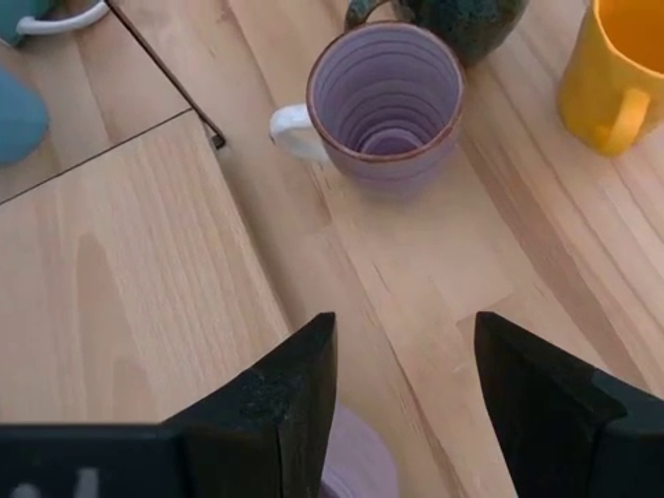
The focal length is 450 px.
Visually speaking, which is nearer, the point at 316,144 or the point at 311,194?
the point at 316,144

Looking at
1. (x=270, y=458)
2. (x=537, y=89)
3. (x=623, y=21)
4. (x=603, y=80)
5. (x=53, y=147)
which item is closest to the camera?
(x=270, y=458)

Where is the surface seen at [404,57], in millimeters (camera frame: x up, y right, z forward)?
(113, 43, 263)

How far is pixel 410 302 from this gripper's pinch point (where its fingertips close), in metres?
0.206

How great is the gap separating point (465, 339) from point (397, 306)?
5.1 cm

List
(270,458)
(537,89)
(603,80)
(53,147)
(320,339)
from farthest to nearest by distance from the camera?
(53,147) → (537,89) → (603,80) → (320,339) → (270,458)

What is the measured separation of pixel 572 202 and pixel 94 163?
339 millimetres

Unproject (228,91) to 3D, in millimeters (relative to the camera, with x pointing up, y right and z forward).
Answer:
(129, -84, 379)

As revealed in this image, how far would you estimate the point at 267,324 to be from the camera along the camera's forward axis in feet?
0.922

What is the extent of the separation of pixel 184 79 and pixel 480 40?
0.243 meters

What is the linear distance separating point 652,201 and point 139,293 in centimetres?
35.4

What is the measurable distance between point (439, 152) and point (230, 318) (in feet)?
0.527

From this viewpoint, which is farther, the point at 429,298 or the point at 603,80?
the point at 429,298

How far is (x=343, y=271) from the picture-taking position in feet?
1.061

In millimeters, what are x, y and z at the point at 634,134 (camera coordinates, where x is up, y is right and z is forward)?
(63, 167, 234)

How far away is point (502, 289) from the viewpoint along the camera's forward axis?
0.300 m

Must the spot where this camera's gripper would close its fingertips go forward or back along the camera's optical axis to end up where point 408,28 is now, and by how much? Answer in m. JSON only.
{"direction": "forward", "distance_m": 0.141}

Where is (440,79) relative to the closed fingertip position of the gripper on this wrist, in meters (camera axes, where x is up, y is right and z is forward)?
(0.116, 0.043, 0.145)

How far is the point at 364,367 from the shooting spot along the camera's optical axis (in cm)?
30.4

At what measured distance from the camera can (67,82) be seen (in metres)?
0.414

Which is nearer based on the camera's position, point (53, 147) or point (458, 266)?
point (458, 266)

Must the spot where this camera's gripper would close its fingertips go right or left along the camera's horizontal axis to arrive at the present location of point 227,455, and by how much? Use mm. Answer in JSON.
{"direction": "left", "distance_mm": 30}

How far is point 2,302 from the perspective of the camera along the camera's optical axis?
317 mm

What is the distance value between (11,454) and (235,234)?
26.4cm

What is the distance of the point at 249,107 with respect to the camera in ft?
1.220

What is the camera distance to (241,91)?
377 mm

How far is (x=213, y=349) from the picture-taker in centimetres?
28.3
